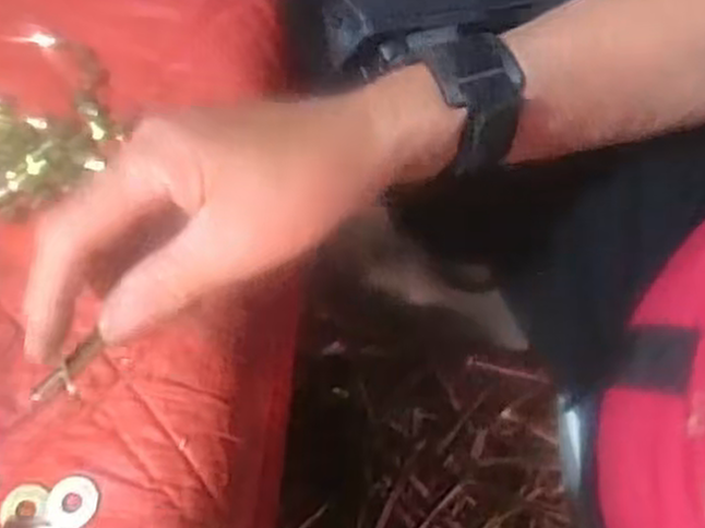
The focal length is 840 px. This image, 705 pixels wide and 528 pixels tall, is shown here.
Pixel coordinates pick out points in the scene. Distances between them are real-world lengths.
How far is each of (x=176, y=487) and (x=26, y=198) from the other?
0.561ft

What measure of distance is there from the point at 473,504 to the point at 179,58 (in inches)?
17.35

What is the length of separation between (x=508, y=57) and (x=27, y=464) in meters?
0.278

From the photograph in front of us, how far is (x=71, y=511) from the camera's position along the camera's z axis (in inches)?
15.17

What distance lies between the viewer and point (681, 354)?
35.7cm

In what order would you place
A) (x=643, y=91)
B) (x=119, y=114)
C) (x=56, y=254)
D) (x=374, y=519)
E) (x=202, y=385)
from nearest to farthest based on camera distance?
1. (x=56, y=254)
2. (x=643, y=91)
3. (x=202, y=385)
4. (x=119, y=114)
5. (x=374, y=519)

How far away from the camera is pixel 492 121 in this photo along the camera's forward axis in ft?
1.033

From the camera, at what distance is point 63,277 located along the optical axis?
28.3 cm

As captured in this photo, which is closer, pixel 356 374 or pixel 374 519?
pixel 374 519

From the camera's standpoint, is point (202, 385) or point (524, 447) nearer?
point (202, 385)

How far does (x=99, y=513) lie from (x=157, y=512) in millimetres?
25

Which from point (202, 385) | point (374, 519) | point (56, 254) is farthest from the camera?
point (374, 519)

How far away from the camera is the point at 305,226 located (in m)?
0.296

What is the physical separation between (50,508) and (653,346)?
10.77 inches

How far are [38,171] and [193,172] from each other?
199mm

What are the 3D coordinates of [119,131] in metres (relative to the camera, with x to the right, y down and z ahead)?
(-0.128, -0.074, 0.463)

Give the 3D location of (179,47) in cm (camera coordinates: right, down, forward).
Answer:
(-10.0, -12.6, 47.8)

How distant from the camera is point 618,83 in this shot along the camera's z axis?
340mm

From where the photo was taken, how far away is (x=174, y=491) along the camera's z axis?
1.276 feet

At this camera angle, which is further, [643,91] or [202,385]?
[202,385]

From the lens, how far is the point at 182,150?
0.930 feet

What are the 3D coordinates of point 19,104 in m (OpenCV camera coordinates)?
(-0.186, -0.090, 0.470)

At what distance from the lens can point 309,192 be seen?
29.6cm
